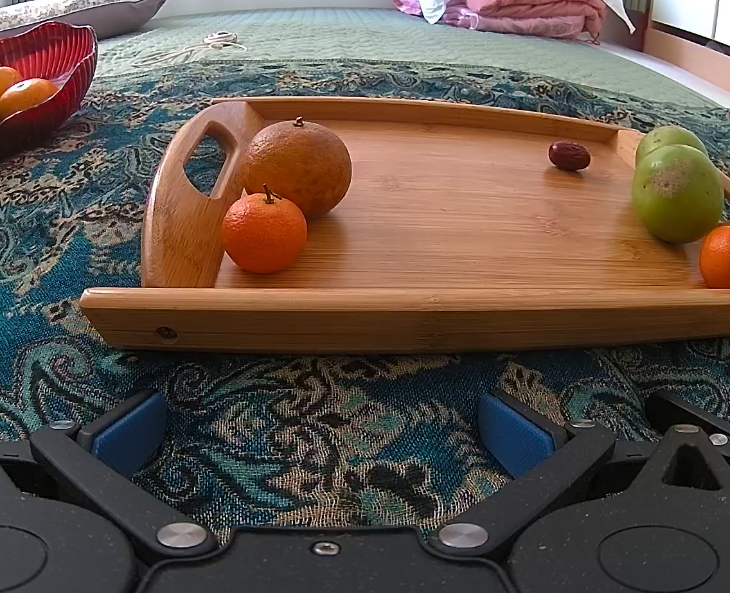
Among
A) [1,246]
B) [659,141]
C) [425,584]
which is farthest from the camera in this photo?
[659,141]

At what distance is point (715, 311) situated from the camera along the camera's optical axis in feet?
0.575

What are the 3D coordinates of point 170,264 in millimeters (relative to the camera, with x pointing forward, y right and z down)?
(171, -73, -12)

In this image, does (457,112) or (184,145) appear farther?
(457,112)

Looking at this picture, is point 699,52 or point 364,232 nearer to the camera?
point 364,232

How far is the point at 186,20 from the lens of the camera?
1187 mm

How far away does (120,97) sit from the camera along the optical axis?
1.459 ft

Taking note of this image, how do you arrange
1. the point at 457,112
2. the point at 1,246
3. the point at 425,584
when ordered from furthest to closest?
the point at 457,112
the point at 1,246
the point at 425,584

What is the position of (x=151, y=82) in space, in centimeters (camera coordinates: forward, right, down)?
(49.8, -25.4, -25.9)

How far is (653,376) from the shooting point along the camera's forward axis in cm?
17.2

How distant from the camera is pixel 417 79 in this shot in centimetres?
50.0

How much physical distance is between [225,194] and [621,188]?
0.267 meters

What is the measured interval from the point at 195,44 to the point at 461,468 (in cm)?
91.0

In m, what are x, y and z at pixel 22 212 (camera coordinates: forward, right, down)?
(0.247, -0.219, -0.052)

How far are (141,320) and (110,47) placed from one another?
1.039 m

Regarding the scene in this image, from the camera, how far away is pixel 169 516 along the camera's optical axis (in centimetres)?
6.3

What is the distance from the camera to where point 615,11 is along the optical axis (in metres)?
1.176

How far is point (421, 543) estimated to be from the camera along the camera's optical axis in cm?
6.1

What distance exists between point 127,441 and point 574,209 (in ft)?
0.856

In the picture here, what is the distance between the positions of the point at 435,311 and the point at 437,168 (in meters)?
0.162

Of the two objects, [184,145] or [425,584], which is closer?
[425,584]

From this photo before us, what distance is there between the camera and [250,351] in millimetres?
166

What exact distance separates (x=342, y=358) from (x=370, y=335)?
0.015 metres
